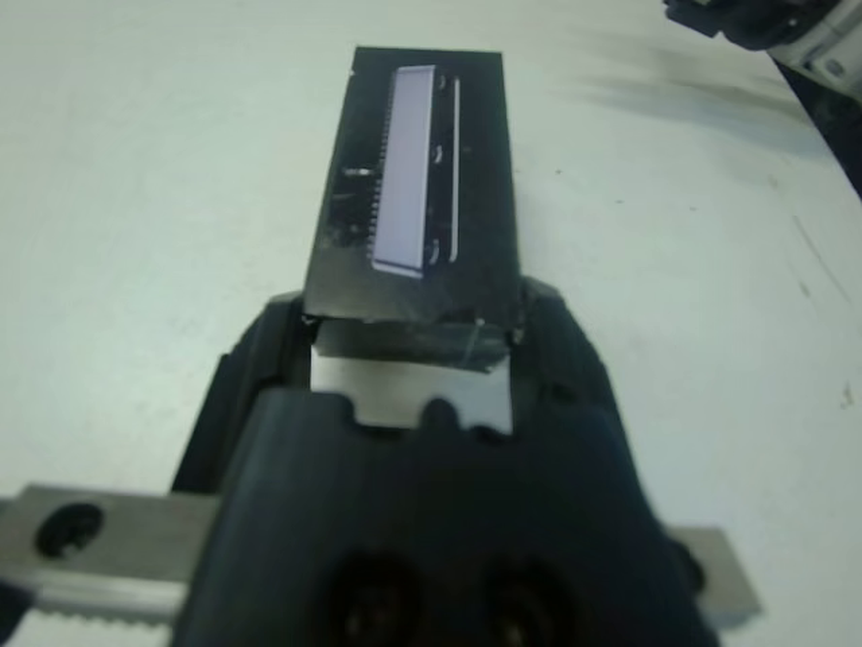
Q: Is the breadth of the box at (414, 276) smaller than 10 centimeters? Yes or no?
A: Yes
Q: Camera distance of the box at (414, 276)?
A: It's about 0.097 meters away.
